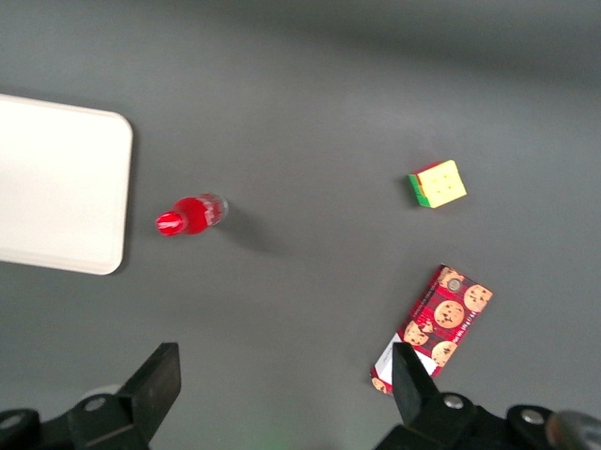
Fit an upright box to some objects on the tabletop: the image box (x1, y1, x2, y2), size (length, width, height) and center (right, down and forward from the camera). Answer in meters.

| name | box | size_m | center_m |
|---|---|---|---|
| red bottle | [156, 193, 228, 236] | [0.048, 0.047, 0.187] | [-0.142, -0.018, 0.509] |

